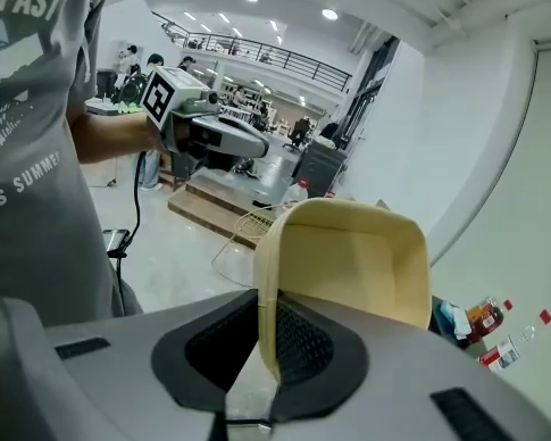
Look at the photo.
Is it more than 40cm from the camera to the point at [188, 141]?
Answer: No.
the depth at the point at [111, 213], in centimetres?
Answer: 133.0cm from the camera.
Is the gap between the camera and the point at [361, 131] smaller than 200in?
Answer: Yes.
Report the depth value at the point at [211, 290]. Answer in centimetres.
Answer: Looks like 126.0cm.
